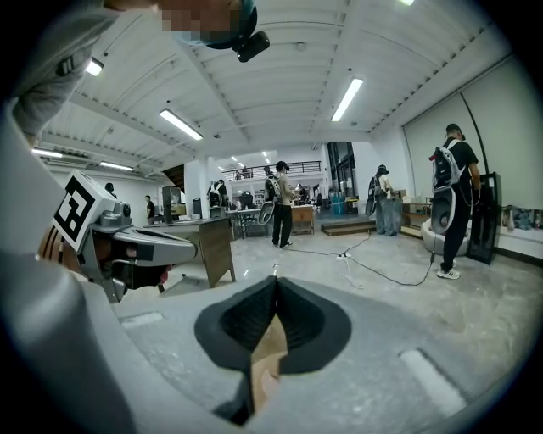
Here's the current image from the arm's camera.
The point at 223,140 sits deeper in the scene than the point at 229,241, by 2.02 meters.
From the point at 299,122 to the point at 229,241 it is 3.36 meters.
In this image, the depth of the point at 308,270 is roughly 1.57 meters.
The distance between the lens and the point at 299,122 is 2.96 meters.
